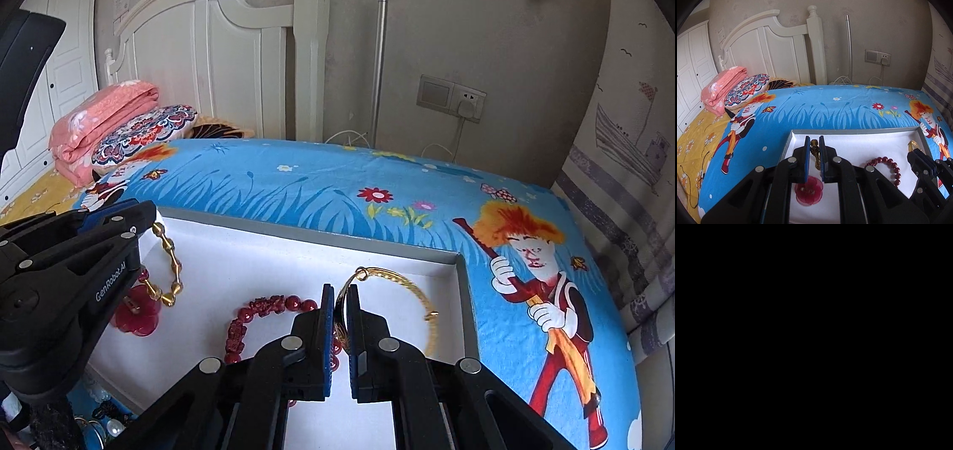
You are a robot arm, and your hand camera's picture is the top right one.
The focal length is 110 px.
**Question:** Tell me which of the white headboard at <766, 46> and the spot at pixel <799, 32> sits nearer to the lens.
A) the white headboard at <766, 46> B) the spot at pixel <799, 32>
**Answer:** B

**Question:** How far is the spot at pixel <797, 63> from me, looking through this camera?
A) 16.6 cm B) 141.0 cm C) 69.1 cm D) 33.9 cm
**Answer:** C

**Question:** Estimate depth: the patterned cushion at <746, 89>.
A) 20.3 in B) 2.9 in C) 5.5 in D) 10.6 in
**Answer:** A

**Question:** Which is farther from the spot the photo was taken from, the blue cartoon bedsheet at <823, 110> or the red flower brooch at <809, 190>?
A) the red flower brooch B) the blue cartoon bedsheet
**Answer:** B

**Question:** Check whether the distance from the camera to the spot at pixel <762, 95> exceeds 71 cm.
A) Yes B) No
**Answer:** B

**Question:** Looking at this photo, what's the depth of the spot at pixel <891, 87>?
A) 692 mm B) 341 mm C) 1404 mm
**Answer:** B

